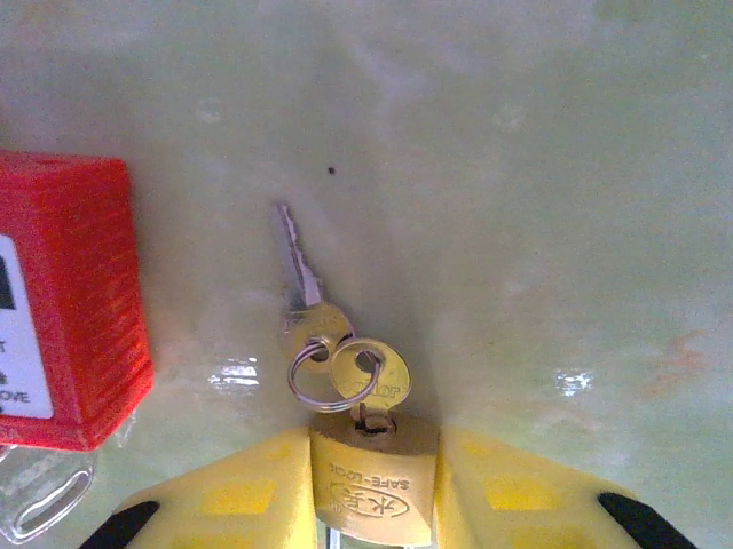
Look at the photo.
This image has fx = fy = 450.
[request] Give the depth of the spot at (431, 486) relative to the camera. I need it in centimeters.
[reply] Depth: 8.2 centimeters.
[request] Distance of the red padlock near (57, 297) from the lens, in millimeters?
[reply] It's about 63 millimeters away.
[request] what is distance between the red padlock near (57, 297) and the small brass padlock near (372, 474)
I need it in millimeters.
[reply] The distance is about 59 millimeters.
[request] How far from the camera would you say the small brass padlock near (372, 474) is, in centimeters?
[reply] Looks like 8.2 centimeters.
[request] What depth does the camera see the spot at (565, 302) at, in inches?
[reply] 3.1 inches or so.
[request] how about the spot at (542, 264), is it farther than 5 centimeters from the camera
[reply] Yes.
